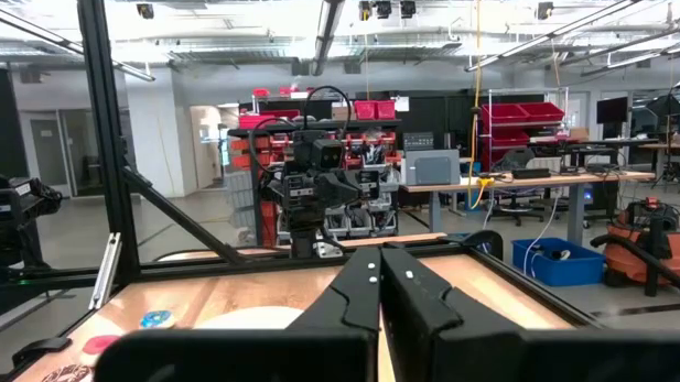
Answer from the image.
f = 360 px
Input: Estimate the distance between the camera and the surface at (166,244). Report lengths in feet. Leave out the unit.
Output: 10.7
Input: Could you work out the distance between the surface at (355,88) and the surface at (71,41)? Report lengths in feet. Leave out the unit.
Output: 11.3
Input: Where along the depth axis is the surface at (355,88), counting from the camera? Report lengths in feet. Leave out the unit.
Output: 16.1
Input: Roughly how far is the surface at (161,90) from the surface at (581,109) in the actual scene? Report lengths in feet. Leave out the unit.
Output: 18.9
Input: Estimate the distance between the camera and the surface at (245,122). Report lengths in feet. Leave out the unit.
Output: 8.4
